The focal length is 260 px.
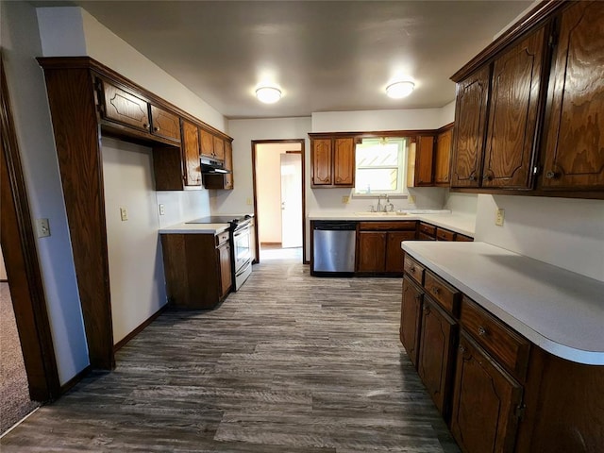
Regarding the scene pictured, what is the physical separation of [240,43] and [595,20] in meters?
2.11

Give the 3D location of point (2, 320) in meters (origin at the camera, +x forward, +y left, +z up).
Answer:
(2.61, 3.07, -0.96)

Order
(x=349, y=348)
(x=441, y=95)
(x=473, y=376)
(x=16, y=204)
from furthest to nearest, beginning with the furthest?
1. (x=441, y=95)
2. (x=349, y=348)
3. (x=16, y=204)
4. (x=473, y=376)

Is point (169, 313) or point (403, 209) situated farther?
point (403, 209)

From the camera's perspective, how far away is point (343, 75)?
2.74 m

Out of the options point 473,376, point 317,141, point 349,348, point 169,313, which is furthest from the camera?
point 317,141

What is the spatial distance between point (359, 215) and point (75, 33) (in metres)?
3.49

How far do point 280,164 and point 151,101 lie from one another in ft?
11.8

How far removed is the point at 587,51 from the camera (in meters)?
1.03

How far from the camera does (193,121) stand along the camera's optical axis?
2.99 metres

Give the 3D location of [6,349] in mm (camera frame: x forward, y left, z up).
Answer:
(2172, 2516, -1047)

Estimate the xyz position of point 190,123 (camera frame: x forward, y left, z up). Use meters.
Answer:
(2.93, 1.28, 1.19)

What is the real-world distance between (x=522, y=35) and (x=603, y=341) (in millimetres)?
1478

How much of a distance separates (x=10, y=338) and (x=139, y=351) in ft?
4.17

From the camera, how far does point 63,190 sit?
1732mm

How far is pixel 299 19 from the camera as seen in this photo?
5.92 feet

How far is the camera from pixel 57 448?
138 centimetres

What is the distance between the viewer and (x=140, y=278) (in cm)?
248

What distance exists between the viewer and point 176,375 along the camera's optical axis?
192 cm

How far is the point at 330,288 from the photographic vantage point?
139 inches

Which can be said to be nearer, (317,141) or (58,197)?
(58,197)

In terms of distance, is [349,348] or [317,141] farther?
[317,141]

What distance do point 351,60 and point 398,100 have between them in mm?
1487
